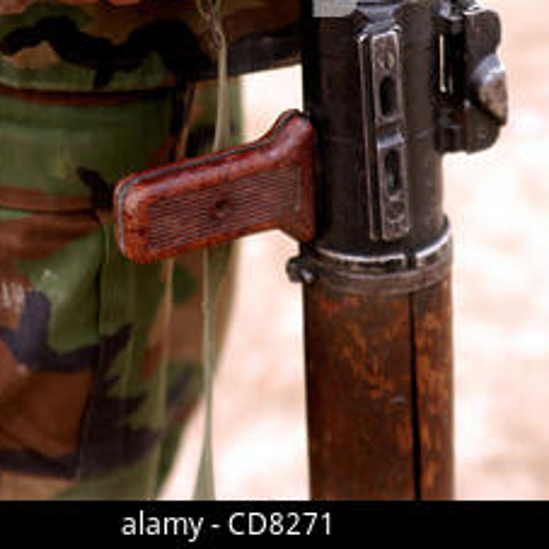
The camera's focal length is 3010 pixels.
Q1. So how far away from us is the wooden pistol grip in this picture? Give it in metres. Leave out the unit.
A1. 1.29

Q2. So how far away from us is the knurled metal band near (376, 269) in this picture? Give it in metres. Leave out the unit.
A2. 1.31

Q3. So how far away from us is pixel (110, 153) in this picture? Give it in metres. Leave out the unit.
A3. 1.34

Q4. So how far away from us is pixel (407, 175) in this picture? Give it in metres. Leave out the unit.
A4. 1.30

Q5. So how far away from us is pixel (405, 168) in this picture? Give it in metres. Leave out the unit.
A5. 1.30

